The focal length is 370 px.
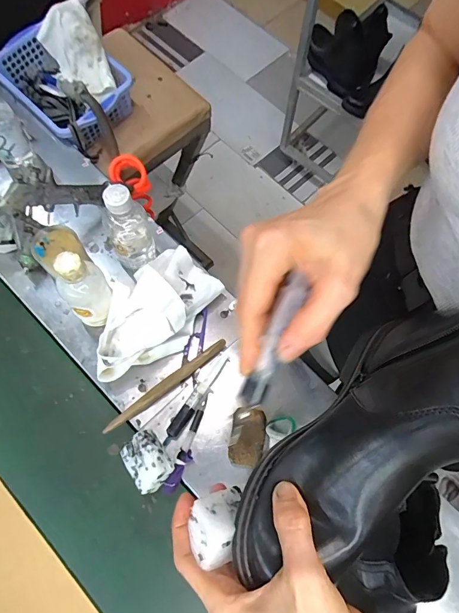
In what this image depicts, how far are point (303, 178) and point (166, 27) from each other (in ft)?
3.570

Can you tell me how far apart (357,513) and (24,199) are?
0.539 meters

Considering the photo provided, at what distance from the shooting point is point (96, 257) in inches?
23.12

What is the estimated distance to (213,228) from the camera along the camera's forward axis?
63.18 inches

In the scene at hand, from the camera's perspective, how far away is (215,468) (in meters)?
0.472

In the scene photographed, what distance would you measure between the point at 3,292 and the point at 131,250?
23.1 centimetres

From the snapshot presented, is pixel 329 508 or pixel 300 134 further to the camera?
pixel 300 134

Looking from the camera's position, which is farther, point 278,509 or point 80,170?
point 80,170

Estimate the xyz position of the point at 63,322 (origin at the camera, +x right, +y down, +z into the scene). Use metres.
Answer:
(-0.240, 0.026, 0.538)

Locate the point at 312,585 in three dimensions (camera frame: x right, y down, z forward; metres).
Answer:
(0.044, 0.148, 0.182)

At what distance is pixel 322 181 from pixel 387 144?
1482 millimetres

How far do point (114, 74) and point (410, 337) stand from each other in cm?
69.8

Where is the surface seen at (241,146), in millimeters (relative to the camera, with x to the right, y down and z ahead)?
(52, -684, 1722)

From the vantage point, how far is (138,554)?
0.454m

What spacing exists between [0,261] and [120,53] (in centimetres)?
56.5

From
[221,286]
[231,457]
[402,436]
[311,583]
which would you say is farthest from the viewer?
[221,286]

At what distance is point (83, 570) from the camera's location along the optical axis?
44.0 centimetres

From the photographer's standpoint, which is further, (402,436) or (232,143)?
(232,143)

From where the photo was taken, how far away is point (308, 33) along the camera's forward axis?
1222mm

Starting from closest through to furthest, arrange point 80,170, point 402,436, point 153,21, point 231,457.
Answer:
point 402,436 < point 231,457 < point 80,170 < point 153,21

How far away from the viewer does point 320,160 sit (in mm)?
1727

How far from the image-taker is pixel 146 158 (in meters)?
0.774

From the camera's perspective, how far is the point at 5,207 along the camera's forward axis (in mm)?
513
